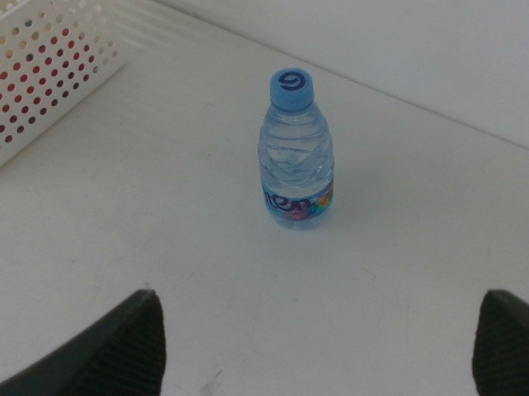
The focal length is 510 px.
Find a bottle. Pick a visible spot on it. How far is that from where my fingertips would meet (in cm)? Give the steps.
Where the fingertips would meet: pixel (317, 333), depth ≈ 11.9 cm
Bottle: pixel (297, 154), depth ≈ 39.4 cm
Ahead = object depth − fingertip depth = 39.4 − 11.9 = 27.5 cm
Right of the fingertips ≈ 0.2 cm
Down from the fingertips ≈ -6.5 cm
Total distance = √(ahead² + right² + down²) = √(27.5² + 0.2² + (-6.5)²) = 28.3 cm
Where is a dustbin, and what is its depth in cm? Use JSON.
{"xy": [9, 81], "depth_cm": 48.7}
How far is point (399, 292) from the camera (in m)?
0.442
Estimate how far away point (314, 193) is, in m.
0.434
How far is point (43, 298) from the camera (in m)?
0.446
